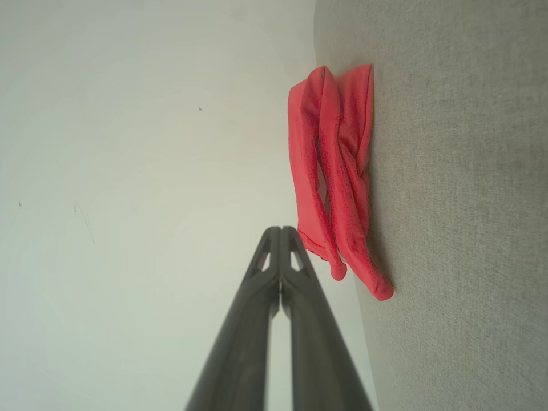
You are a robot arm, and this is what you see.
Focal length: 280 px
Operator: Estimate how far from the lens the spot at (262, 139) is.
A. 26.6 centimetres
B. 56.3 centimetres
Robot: B. 56.3 centimetres
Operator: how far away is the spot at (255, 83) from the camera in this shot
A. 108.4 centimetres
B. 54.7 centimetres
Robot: B. 54.7 centimetres
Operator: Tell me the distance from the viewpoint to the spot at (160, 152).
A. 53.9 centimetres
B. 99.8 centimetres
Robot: A. 53.9 centimetres
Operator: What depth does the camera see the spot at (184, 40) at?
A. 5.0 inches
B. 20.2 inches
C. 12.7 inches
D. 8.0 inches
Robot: B. 20.2 inches
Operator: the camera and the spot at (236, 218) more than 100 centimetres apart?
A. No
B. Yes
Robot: A. No
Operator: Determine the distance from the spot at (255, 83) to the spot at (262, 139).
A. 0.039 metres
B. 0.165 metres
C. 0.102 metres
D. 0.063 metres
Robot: C. 0.102 metres
